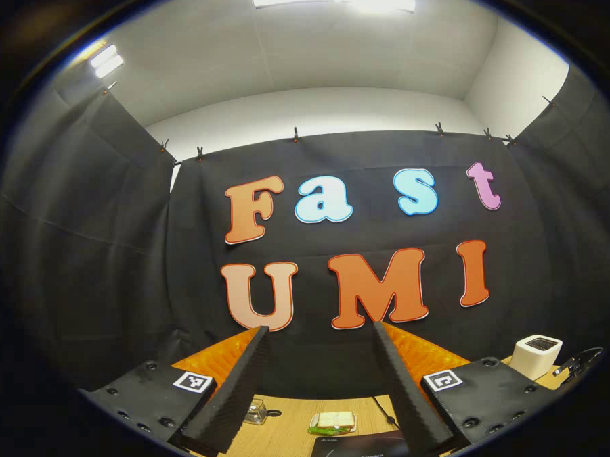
Input: i need the depth for the spot at pixel 395,104
[A] 187.7 centimetres [B] 302.5 centimetres
Output: [A] 187.7 centimetres
Input: From the camera, how far is the spot at pixel 294,149?
[A] 63.1 centimetres [B] 104.0 centimetres [C] 282.7 centimetres [D] 171.5 centimetres
Output: [B] 104.0 centimetres
Input: Which one is deeper in the image, the spot at pixel 371,92 or the spot at pixel 431,203?
[A] the spot at pixel 371,92 [B] the spot at pixel 431,203
Output: [A] the spot at pixel 371,92
Input: what is distance of the spot at pixel 255,284 to the camera
[A] 37.5 centimetres [B] 76.0 centimetres
Output: [B] 76.0 centimetres
Input: Quick one: depth of the spot at pixel 200,134?
[A] 114.1 centimetres [B] 34.5 centimetres [C] 62.7 centimetres [D] 207.5 centimetres
Output: [D] 207.5 centimetres
Input: Compute the depth of the spot at pixel 168,335 in camera coordinates.
[A] 13.9 centimetres [B] 29.2 centimetres [C] 61.2 centimetres
Output: [C] 61.2 centimetres
Input: What's the length of the vector from the spot at pixel 431,203 to the spot at pixel 168,335?
[A] 122.4 centimetres [B] 260.1 centimetres
Output: [A] 122.4 centimetres
Input: How much distance lies between the spot at pixel 294,149 and the spot at pixel 200,134, point to point?
[A] 175.6 centimetres [B] 320.4 centimetres
Output: [A] 175.6 centimetres
